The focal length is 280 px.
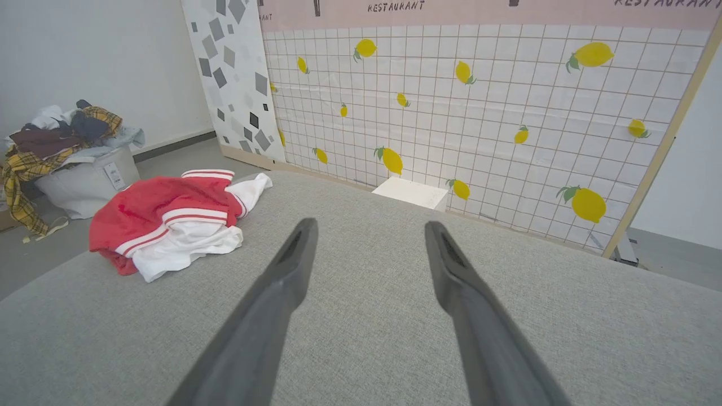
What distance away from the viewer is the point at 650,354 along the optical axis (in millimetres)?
216

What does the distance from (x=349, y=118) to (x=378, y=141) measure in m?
0.141

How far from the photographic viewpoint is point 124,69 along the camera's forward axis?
1.467m

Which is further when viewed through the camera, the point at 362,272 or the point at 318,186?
the point at 318,186

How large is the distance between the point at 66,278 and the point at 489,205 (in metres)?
0.951

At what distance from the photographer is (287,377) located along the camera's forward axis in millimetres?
210

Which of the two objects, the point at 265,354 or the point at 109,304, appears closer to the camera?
the point at 265,354

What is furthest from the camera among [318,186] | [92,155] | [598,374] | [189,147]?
[189,147]

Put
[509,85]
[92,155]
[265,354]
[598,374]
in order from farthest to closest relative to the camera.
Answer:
[92,155] > [509,85] > [598,374] > [265,354]

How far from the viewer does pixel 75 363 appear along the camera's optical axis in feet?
0.761

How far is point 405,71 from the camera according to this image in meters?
0.838

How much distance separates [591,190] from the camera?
0.702 metres

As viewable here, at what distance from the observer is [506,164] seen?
0.794 metres

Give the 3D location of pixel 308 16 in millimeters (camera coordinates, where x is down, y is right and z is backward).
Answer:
(-632, -174, -930)

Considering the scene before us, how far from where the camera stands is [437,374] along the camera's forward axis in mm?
208

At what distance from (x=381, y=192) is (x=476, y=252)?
61.5 cm

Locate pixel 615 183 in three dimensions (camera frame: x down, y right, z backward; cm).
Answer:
(-4.6, 62.8, -66.4)

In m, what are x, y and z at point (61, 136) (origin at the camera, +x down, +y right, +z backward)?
(-0.246, -1.118, -0.986)

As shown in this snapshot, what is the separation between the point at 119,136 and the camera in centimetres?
116.7

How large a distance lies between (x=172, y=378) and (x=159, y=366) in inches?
0.75

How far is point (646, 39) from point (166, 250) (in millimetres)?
922

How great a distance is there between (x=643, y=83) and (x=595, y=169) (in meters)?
0.207

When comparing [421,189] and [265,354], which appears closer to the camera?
[265,354]
